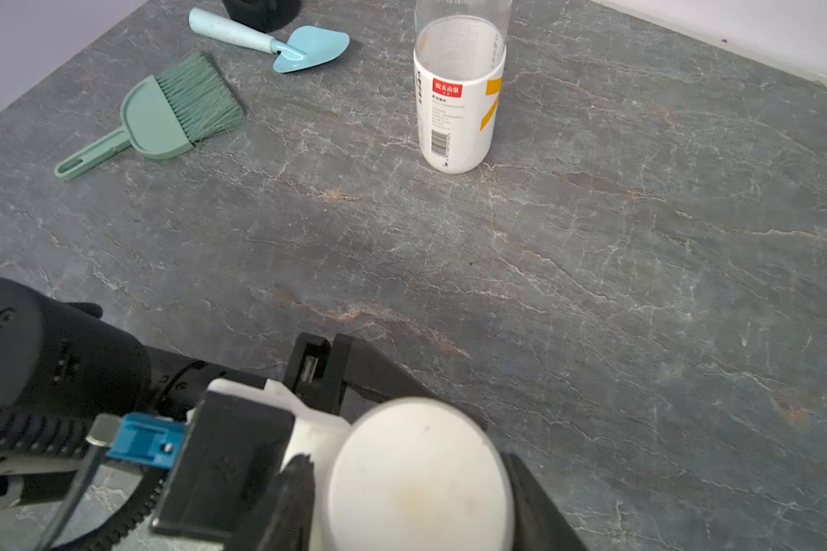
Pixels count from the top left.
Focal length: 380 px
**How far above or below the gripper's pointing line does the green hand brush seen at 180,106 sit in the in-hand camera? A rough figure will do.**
up by 5 centimetres

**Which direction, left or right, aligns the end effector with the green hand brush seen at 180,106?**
left

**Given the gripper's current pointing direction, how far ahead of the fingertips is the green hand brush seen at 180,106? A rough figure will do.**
37 centimetres

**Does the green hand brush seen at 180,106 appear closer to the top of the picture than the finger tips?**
yes

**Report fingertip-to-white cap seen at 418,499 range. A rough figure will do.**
2 centimetres

